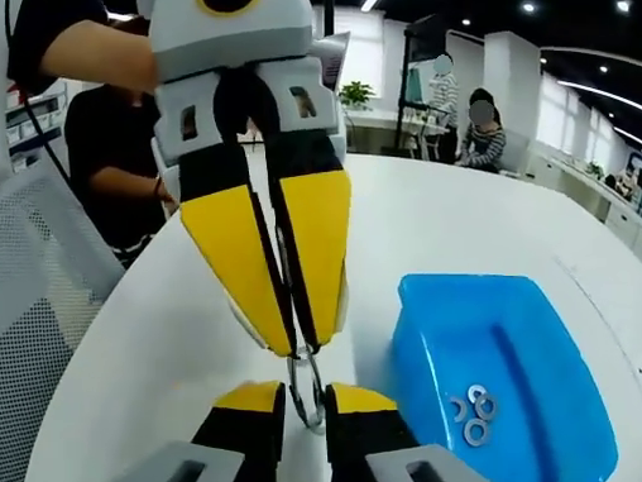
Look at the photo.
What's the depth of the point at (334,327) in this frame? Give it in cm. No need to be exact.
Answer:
6
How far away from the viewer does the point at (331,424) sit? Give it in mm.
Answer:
77
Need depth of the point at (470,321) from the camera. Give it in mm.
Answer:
178
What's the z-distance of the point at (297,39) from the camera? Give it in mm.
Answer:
101
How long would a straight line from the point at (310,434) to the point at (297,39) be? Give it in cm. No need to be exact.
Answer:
20
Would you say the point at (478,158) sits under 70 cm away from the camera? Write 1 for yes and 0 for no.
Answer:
0
